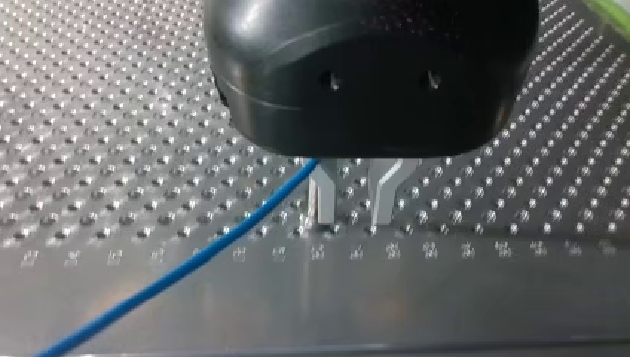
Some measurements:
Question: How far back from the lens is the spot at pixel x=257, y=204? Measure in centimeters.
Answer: 25.4 centimeters

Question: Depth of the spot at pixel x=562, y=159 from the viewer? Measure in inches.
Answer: 12.1 inches

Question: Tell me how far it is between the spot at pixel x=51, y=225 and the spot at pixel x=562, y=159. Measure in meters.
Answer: 0.314 meters

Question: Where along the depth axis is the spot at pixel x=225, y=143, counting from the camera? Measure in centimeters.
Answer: 29.5 centimeters

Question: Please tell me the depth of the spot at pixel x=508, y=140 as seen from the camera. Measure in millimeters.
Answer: 317 millimeters

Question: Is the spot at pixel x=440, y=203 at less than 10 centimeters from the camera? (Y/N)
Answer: N

